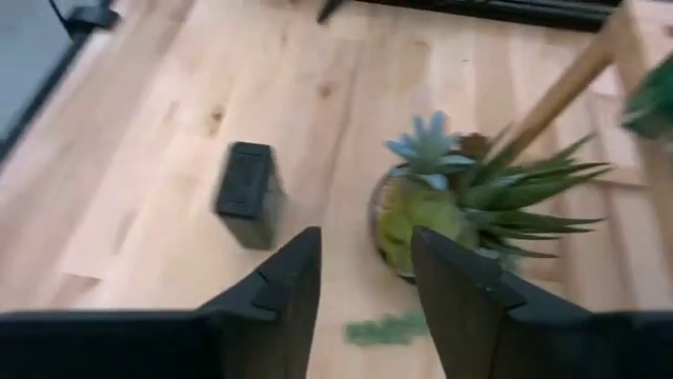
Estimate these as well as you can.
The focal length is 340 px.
The surface at <137, 305> lies at roughly 0.266 metres from the camera.
The nearer to the camera, of the surface at <670, 146> and the surface at <181, 76>, is the surface at <670, 146>.
Comparing the surface at <628, 243> with the surface at <300, 44>, the nearer to the camera is the surface at <628, 243>.
The photo places the surface at <178, 70> at a depth of 0.372 metres.
The estimated depth of the surface at <498, 121> from the camera is 0.351 metres.
A straight line from the surface at <300, 44> to the surface at <137, 305> would be 0.308 metres long.
